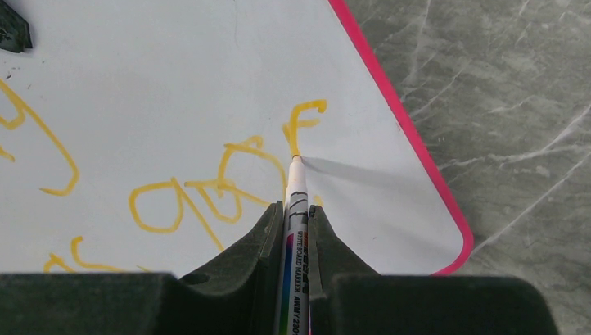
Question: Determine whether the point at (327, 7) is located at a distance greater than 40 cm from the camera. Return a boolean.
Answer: false

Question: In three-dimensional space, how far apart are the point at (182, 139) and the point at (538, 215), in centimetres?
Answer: ~22.5 cm

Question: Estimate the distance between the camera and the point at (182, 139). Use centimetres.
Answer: ~18.8 cm

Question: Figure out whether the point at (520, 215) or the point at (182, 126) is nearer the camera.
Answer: the point at (182, 126)

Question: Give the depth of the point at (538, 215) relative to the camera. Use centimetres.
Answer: ~22.4 cm

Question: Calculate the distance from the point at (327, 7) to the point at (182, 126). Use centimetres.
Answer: ~9.3 cm

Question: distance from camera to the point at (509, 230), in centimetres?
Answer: ~22.9 cm

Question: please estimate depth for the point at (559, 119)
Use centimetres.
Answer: ~22.5 cm

